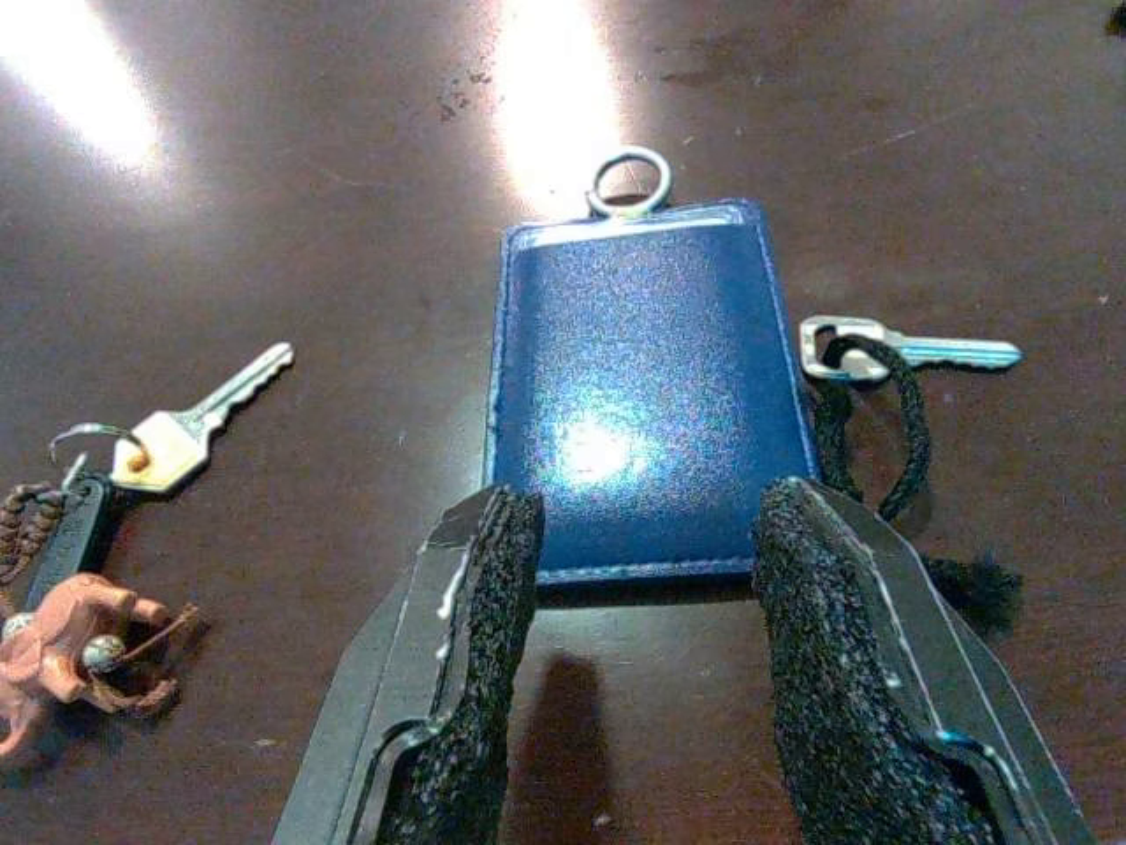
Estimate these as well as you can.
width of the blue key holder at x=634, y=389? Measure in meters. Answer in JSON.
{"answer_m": 0.067}

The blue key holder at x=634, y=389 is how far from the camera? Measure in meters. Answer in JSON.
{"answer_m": 0.158}

